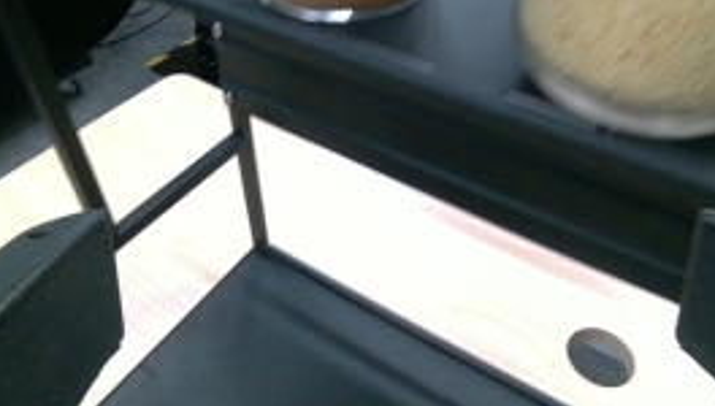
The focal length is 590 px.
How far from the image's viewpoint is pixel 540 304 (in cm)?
47.2

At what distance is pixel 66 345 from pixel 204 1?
158 millimetres

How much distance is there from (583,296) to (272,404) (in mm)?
259

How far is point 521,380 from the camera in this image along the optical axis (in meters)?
0.423

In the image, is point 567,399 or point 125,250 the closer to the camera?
point 567,399

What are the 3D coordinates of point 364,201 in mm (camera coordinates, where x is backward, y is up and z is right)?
(-549, 2, 6)

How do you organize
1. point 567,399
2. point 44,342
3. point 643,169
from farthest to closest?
point 567,399, point 643,169, point 44,342

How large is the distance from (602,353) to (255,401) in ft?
0.835

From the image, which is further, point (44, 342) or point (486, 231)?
point (486, 231)

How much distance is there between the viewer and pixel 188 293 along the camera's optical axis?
0.467 metres

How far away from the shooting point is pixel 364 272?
0.488 m

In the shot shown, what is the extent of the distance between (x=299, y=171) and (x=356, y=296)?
6.42 inches

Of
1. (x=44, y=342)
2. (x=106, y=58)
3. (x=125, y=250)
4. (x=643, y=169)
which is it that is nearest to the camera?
(x=44, y=342)

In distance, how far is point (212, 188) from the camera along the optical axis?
554 millimetres

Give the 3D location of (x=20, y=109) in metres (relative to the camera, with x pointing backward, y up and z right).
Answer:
(-1.462, 0.237, -0.854)

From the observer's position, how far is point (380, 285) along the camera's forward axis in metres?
0.479

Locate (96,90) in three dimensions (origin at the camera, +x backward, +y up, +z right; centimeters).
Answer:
(-172.4, 33.5, -77.7)

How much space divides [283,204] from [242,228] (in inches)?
1.80

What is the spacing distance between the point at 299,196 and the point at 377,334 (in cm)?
16.4

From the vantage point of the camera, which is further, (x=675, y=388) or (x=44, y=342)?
(x=675, y=388)

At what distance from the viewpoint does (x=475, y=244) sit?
1.689 feet

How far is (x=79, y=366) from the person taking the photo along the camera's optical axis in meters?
0.082

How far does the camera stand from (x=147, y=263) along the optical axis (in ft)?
1.595
